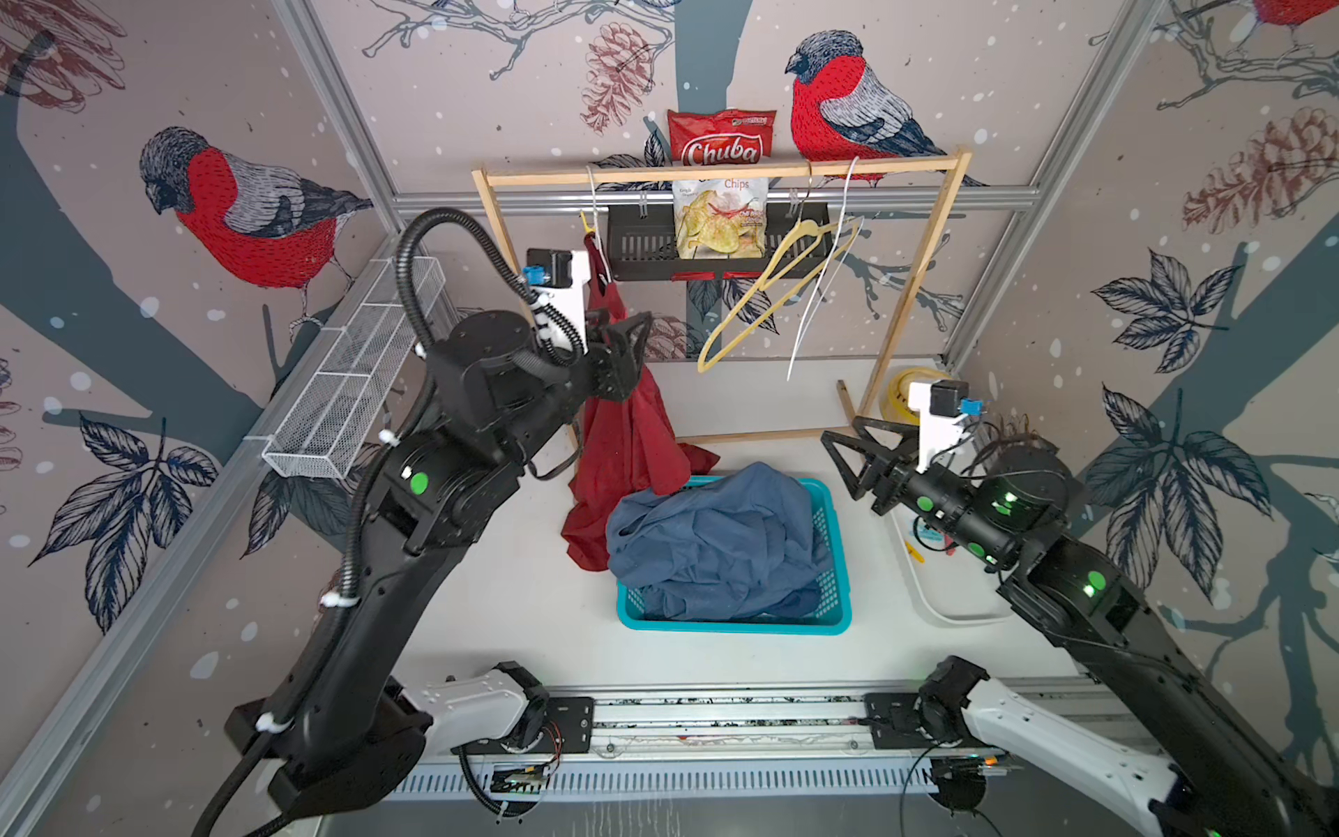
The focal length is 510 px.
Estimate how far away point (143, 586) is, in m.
0.52
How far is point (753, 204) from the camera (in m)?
0.87
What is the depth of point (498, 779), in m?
0.72
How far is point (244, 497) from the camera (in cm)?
60.6
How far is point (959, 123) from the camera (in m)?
0.88
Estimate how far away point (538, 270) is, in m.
0.42
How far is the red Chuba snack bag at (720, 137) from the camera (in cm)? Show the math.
True span: about 18.0 cm
Endpoints: (667, 137), (773, 137)
Span in pixels = 773 - 667 = 106 px
Depth = focal length * true span / span in pixels = 510 * 18.0 / 106 = 86.6 cm
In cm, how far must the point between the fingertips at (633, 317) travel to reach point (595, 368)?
10.2
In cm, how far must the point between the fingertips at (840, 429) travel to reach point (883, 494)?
10.3
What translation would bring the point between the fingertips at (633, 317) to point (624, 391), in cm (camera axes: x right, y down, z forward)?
-0.1, 8.2, -7.5
